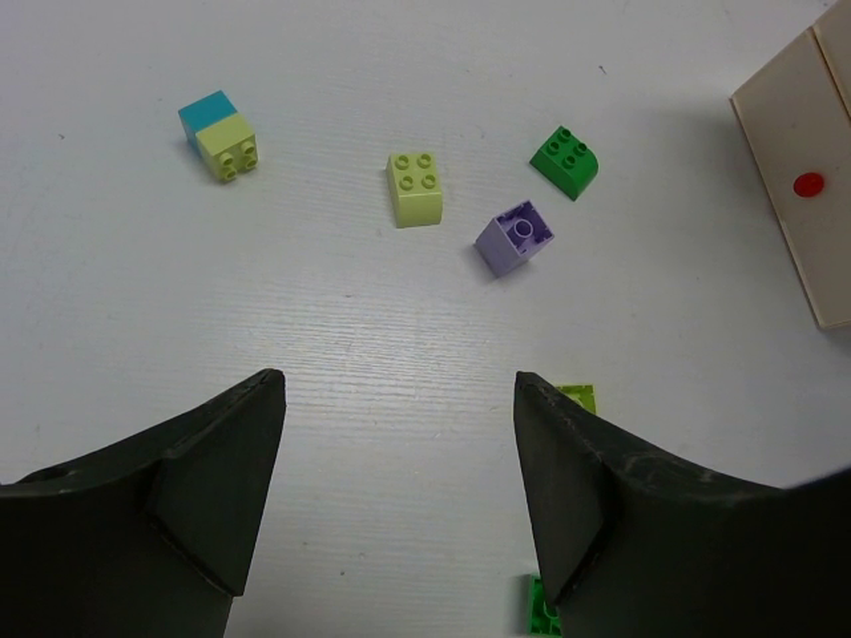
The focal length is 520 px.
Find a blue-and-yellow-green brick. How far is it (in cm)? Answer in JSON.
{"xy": [220, 133], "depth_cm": 32.6}
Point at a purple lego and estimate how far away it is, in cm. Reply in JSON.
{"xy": [515, 233], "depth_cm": 34.1}
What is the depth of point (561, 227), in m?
0.40
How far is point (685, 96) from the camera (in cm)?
46.4
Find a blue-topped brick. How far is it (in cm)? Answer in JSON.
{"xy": [210, 109], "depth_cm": 32.9}
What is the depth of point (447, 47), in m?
0.42
